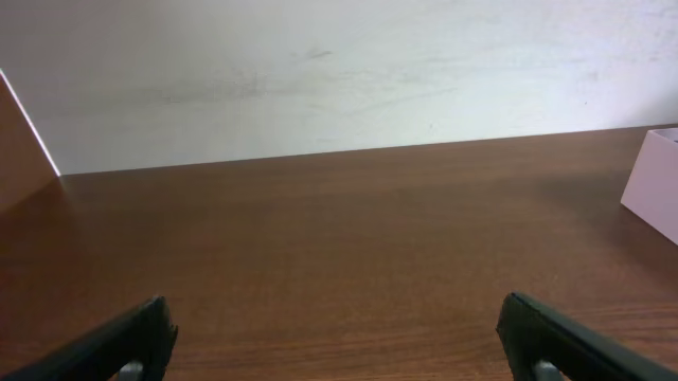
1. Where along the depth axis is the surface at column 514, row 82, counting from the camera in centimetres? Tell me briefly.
57.2 cm.
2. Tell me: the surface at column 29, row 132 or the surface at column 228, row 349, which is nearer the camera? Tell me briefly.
The surface at column 228, row 349 is closer to the camera.
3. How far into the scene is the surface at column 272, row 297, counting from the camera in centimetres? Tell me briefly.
Around 33.5 cm.
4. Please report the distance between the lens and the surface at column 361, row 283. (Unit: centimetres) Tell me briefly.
Approximately 34.1 cm.
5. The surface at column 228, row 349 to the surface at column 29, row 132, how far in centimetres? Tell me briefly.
My estimate is 61.6 cm.
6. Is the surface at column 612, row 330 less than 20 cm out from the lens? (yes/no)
no
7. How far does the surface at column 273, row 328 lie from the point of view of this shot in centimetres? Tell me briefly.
Close to 30.2 cm.
